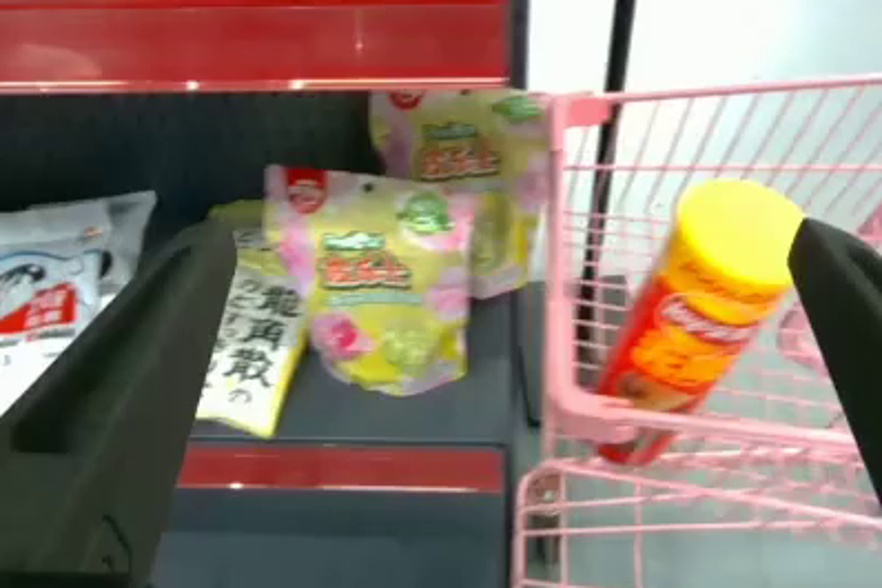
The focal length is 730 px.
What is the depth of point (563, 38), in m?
1.846
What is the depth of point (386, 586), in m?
0.921
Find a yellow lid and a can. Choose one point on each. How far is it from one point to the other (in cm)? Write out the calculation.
Yellow lid: at (739, 220), depth ~ 36.3 cm
Can: at (719, 278), depth ~ 35.1 cm
Gap across the image ~ 3.2 cm
Depth gap = 36.3 - 35.1 = 1.2 cm
Distance = sqrt(gap across the image**2 + depth gap**2) = sqrt(3.2**2 + 1.2**2) = 3.4 cm
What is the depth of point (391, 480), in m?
0.647
